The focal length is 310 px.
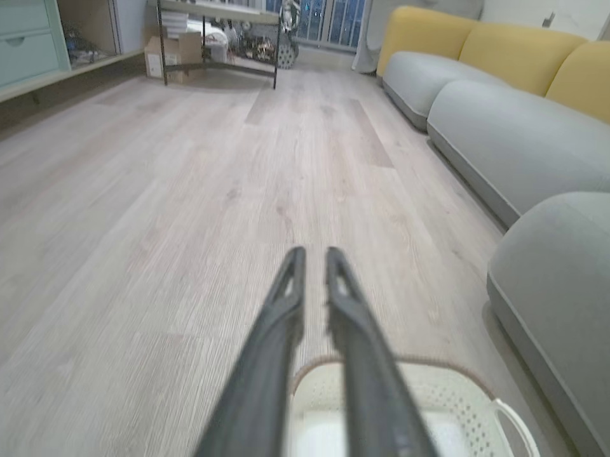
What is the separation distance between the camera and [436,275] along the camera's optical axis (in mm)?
827

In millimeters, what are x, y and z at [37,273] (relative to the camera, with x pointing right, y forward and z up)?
(-577, 689, -98)

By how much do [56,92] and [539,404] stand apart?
2.23 m

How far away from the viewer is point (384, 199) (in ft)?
3.70

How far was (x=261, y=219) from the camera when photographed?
0.93m

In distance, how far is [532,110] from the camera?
1.10 m

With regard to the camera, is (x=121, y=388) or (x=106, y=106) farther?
(x=106, y=106)

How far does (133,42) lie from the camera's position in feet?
5.71

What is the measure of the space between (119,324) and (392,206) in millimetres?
857

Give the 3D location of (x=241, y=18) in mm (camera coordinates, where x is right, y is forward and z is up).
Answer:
(-369, 1769, 1220)

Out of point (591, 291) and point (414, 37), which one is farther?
point (414, 37)

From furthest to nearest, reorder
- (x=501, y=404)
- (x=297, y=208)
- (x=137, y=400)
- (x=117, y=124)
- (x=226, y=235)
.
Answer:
(x=117, y=124) → (x=297, y=208) → (x=226, y=235) → (x=137, y=400) → (x=501, y=404)

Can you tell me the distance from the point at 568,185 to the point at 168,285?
1.03 meters

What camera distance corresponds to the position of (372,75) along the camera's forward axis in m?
3.21

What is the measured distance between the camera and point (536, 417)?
54.1cm

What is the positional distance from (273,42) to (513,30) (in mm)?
1958

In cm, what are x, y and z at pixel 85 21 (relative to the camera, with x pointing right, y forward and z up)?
(-113.1, 157.4, 106.5)

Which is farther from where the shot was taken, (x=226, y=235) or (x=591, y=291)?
(x=226, y=235)

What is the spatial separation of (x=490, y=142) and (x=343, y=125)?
32.33 inches

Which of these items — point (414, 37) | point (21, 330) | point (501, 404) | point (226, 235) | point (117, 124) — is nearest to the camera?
point (501, 404)

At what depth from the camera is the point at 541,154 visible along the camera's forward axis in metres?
0.89

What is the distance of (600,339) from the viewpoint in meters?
0.42

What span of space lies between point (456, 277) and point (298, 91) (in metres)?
1.87
